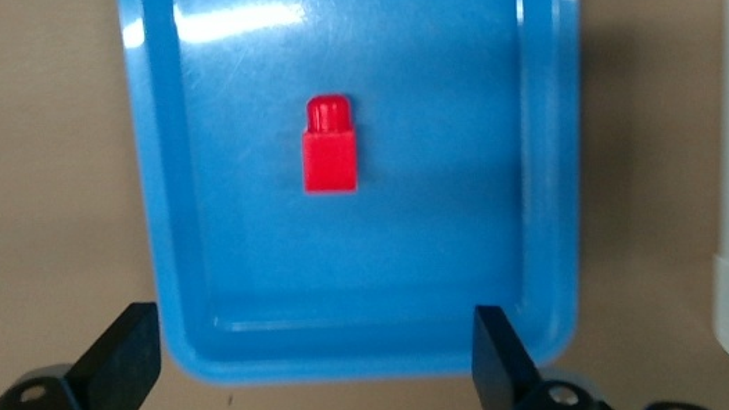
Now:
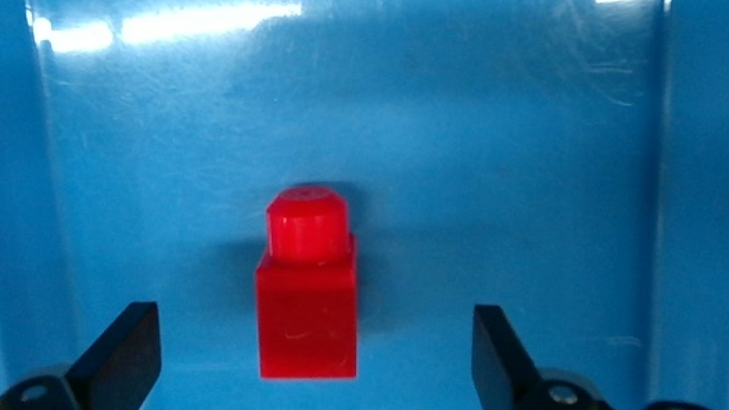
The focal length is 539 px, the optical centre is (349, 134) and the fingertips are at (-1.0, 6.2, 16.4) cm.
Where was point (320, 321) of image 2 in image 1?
[336, 159]
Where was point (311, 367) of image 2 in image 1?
[332, 185]
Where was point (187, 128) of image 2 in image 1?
[260, 65]
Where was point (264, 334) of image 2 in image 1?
[307, 167]
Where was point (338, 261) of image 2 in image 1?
[345, 129]
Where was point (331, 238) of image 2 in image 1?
[341, 117]
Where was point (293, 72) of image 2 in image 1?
[318, 32]
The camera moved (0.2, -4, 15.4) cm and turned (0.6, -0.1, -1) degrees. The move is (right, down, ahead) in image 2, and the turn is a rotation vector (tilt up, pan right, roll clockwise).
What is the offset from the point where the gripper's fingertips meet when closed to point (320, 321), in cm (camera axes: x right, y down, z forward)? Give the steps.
In image 1: (336, 159)
Lens distortion: small
With the camera's turn undone = (336, 159) rotated by (-0.6, 0.1, 1) degrees = (336, 164)
Shift in y = 164 - 321 = -157 px
Pixels from centre = 164 - 134 = 30 px
Depth = (focal length * move down - pixels from centre * move ahead) / shift = (539 * (-4) - 30 * 15.4) / (-157) = (-2156 - 462) / (-157) = -2618 / (-157) = 16.7 cm
Right of the camera = (x - centre x) * depth / focal length = (320 - 349) * 16.7 / 539 = -0.9 cm
Down from the camera = (y - centre y) * depth / focal length = (321 - 134) * 16.7 / 539 = 5.8 cm
From the fingertips = (right, down, depth) - fingertips = (-0.9, 5.8, 16.7) - (-1.0, 6.2, 16.4) = (0.1, -0.4, 0.3) cm
Between the fingers? yes
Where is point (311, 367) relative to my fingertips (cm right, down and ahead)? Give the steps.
In image 1: (332, 185)
Lens distortion: small
With the camera's turn undone = (332, 185) rotated by (-0.6, 0.1, 1) degrees = (332, 190)
Shift in y = 190 - 367 = -177 px
Pixels from centre = 190 - 134 = 56 px
Depth = (focal length * move down - pixels from centre * move ahead) / shift = (539 * (-4) - 56 * 15.4) / (-177) = (-2156 - 862.4) / (-177) = -3018.4 / (-177) = 17.1 cm
Right of the camera = (x - centre x) * depth / focal length = (311 - 349) * 17.1 / 539 = -1.2 cm
Down from the camera = (y - centre y) * depth / focal length = (367 - 134) * 17.1 / 539 = 7.4 cm
From the fingertips = (right, down, depth) - fingertips = (-1.2, 7.4, 17.1) - (-1.0, 6.2, 16.4) = (-0.2, 1.2, 0.7) cm
Between the fingers? maybe
